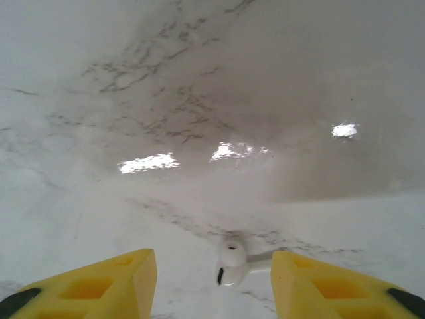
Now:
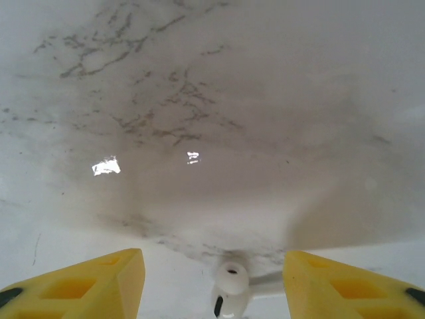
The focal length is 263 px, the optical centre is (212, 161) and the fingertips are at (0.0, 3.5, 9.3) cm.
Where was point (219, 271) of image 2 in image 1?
[222, 248]
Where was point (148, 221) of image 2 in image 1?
[164, 204]
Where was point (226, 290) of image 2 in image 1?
[226, 262]
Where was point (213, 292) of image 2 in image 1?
[216, 264]
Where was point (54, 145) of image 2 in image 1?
[93, 143]
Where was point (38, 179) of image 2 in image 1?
[81, 169]
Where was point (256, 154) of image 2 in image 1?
[247, 150]
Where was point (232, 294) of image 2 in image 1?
[232, 266]
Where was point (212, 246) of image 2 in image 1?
[215, 227]
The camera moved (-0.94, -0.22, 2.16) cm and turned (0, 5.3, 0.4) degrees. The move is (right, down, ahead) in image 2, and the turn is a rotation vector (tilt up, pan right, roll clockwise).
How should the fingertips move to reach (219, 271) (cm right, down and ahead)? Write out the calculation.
Same point in image 1: (222, 248)
Lens distortion: small
Corrected for the turn = (222, 248) rotated by (0, -5.3, -0.4) degrees = (198, 248)
Parallax in y = 248 - 271 = -23 px
Pixels from centre = 248 - 161 = 87 px
Depth = (focal length × move down - pixels from centre × move ahead) / parallax = (263 × (-0.22) - 87 × 2.16) / (-23) = (-57.86 - 187.92) / (-23) = -245.78 / (-23) = 10.7 cm
Right of the camera = (x - centre x) × depth / focal length = (219 - 212) × 10.7 / 263 = 0.3 cm
Down from the camera = (y - centre y) × depth / focal length = (271 - 161) × 10.7 / 263 = 4.5 cm
Offset = (right, down, depth) - fingertips = (0.3, 4.5, 10.7) - (0.0, 3.5, 9.3) = (0.3, 1.0, 1.4) cm
Would the fingertips close on that exact spot? maybe
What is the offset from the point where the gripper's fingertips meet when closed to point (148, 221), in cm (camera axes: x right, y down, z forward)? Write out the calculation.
Same point in image 1: (164, 204)
Lens distortion: small
Corrected for the turn = (164, 204) rotated by (0, -5.3, -0.4) degrees = (139, 205)
Parallax in y = 205 - 221 = -16 px
Pixels from centre = 205 - 161 = 44 px
Depth = (focal length × move down - pixels from centre × move ahead) / parallax = (263 × (-0.22) - 44 × 2.16) / (-16) = (-57.86 - 95.04) / (-16) = -152.9 / (-16) = 9.6 cm
Right of the camera = (x - centre x) × depth / focal length = (148 - 212) × 9.6 / 263 = -2.3 cm
Down from the camera = (y - centre y) × depth / focal length = (221 - 161) × 9.6 / 263 = 2.2 cm
Offset = (right, down, depth) - fingertips = (-2.3, 2.2, 9.6) - (0.0, 3.5, 9.3) = (-2.3, -1.3, 0.3) cm
Would the fingertips close on that exact spot? maybe
